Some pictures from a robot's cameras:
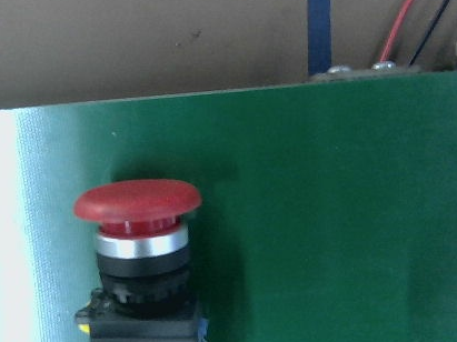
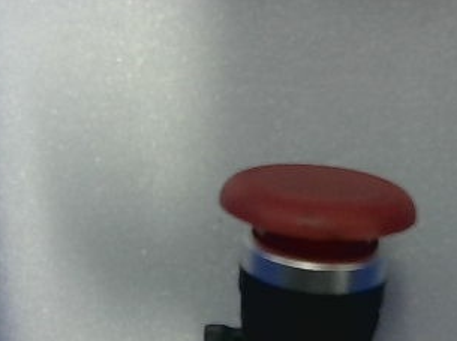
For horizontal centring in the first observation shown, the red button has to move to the right.
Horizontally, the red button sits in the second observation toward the right.
